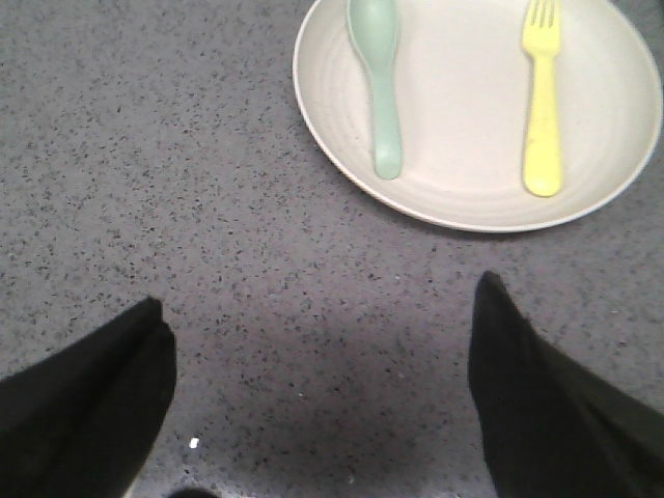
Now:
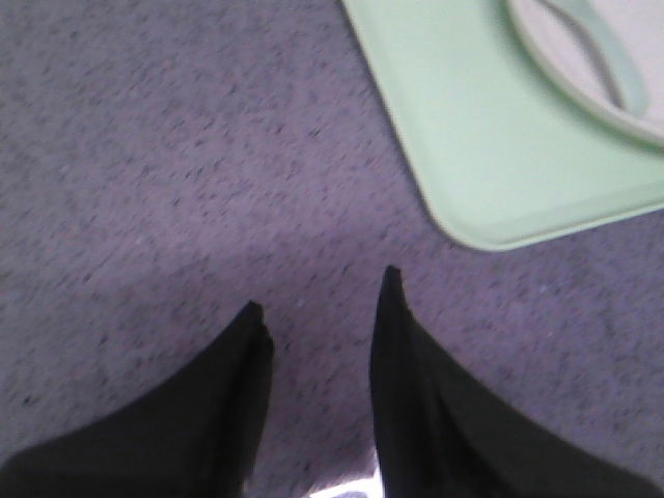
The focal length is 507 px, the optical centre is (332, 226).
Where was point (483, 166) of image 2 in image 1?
out of view
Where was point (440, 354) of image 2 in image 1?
on the gripper
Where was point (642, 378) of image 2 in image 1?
out of view
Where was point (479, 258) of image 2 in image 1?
out of view
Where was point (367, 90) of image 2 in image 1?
out of view
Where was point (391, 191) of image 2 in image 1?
out of view
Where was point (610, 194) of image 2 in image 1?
out of view
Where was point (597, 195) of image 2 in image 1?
out of view
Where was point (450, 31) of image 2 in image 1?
out of view
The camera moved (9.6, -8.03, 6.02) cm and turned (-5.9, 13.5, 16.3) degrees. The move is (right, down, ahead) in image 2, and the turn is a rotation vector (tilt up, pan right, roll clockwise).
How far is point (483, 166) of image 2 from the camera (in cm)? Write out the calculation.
Match in image 1: out of view, so can't triangulate
Estimated depth ≈ 29.4 cm
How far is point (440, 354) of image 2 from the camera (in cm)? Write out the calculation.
Match in image 1: it moves with the camera, so can't triangulate
Estimated depth ≈ 9.8 cm
